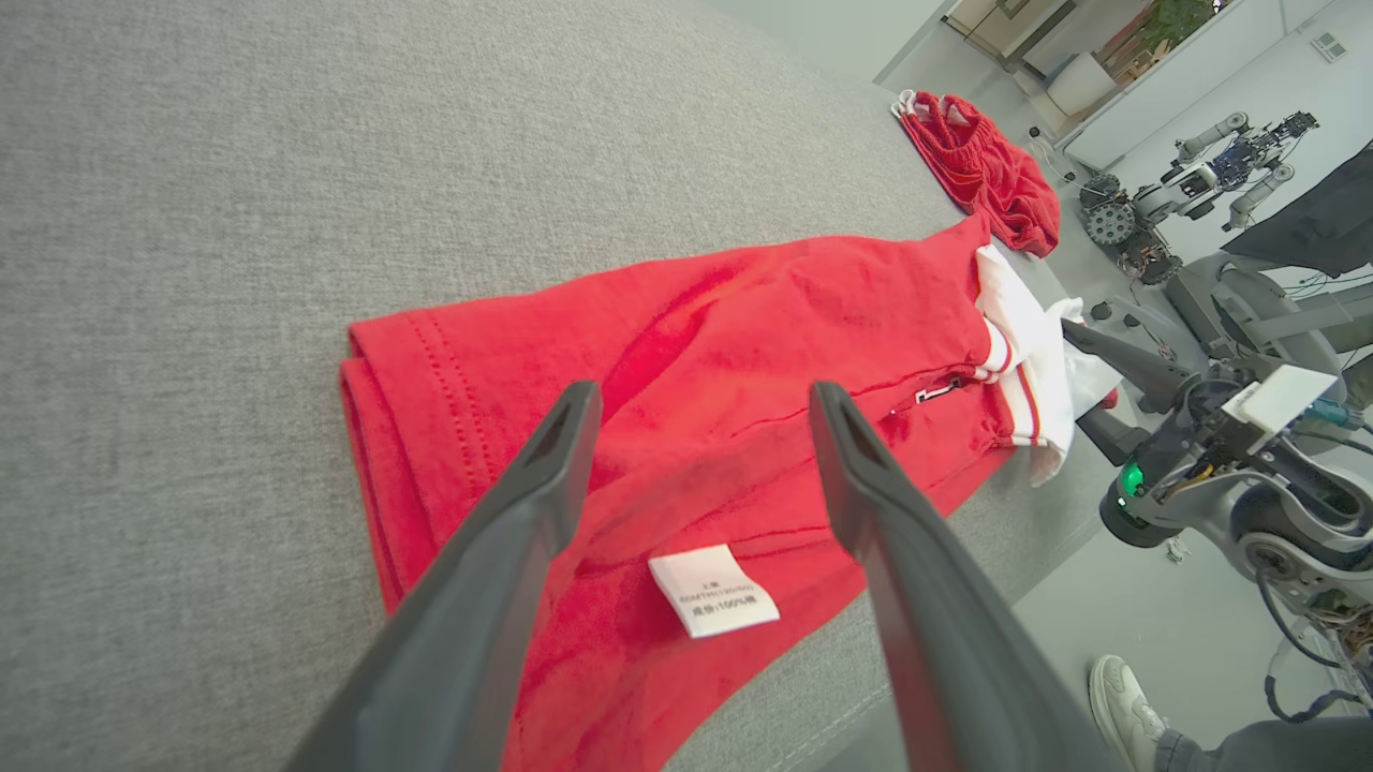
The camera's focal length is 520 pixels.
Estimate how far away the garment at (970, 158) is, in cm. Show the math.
Actual size ≈ 19.7 cm
Edge pixels: (900, 94), (1058, 238)
Size in the image = √((1058 - 900)² + (238 - 94)²) = 214 px
Distance from the camera = focal length × actual size / size in the image = 520 × 19.7 / 214 = 47.9 cm
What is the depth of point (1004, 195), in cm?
47.1
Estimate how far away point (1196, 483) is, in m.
0.264
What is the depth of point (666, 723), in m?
0.141
